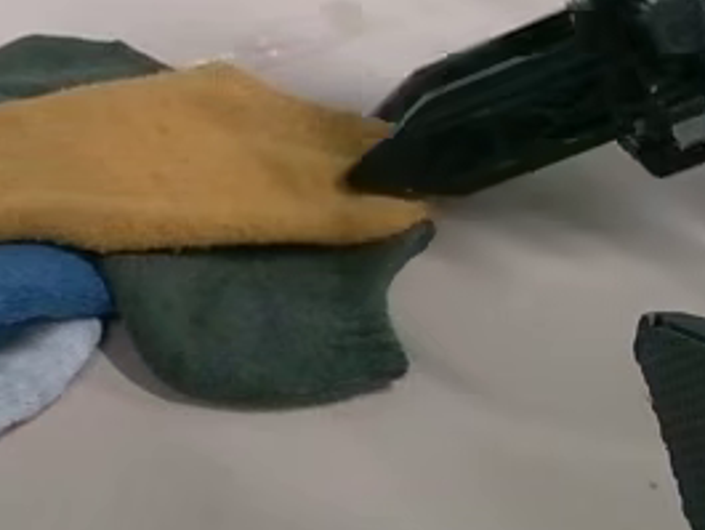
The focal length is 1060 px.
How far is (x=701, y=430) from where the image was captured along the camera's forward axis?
9.6 centimetres

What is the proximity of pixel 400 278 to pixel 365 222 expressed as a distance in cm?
1.7

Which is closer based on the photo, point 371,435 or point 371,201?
point 371,435

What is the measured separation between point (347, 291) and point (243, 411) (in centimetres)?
4.3

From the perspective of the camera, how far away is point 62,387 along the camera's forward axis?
0.223m

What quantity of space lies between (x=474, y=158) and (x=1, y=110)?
0.125 meters

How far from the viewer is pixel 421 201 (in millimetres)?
301

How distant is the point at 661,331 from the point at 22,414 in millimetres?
148

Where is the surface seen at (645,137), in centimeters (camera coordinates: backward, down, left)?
(-27.1, -3.1, -7.1)

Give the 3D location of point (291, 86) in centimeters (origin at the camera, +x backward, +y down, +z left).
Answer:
(-35.7, -6.0, 2.1)

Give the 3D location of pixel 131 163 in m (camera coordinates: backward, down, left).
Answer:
(-0.262, -0.026, 0.056)

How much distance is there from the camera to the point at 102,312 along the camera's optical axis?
23.6 centimetres

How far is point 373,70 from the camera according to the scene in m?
0.374

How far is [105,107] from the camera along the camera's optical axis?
11.14 inches

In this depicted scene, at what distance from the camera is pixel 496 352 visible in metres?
0.248

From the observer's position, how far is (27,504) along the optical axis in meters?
0.196

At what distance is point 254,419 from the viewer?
0.728 feet

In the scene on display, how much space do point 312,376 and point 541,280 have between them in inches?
2.92

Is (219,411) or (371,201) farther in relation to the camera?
(371,201)

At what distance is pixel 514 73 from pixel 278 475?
0.119 meters
